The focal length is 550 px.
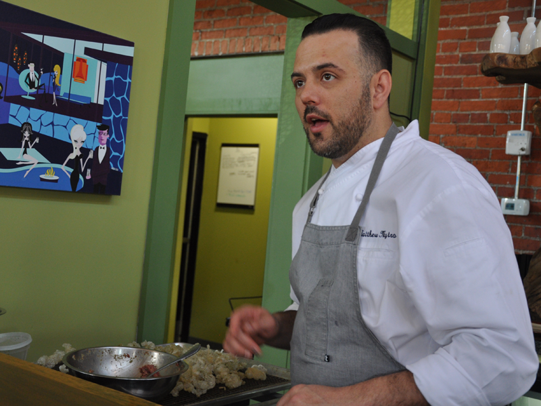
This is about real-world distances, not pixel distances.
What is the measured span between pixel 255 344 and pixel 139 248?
610mm

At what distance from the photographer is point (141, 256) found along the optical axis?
5.87ft

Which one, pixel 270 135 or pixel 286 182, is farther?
pixel 270 135

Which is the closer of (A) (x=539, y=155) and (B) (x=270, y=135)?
(A) (x=539, y=155)

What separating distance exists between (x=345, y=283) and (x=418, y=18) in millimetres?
2456

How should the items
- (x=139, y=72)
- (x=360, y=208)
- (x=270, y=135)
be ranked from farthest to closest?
(x=270, y=135), (x=139, y=72), (x=360, y=208)

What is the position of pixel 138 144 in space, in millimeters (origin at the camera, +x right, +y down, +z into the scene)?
(-422, -186, 1753)

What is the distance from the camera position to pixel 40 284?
5.04 feet

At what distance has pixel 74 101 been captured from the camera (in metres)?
1.56

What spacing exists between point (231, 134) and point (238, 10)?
60.8 inches

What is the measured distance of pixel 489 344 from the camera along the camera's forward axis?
1020mm

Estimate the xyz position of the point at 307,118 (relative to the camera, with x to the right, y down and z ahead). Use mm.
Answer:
(97, -223, 1449)

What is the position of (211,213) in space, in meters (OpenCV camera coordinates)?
(-0.63, 0.11, 5.89)

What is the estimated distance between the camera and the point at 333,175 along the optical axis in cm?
153

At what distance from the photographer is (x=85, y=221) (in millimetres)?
1632

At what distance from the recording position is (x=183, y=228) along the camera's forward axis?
577 cm

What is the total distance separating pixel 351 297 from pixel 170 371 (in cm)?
48

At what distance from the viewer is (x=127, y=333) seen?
1.77 meters

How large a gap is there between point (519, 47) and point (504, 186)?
108 cm

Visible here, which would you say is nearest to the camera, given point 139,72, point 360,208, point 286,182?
point 360,208

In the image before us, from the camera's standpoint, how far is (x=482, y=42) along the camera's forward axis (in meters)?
3.92

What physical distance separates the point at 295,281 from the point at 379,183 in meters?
0.34

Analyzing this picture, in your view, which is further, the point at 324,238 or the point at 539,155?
the point at 539,155
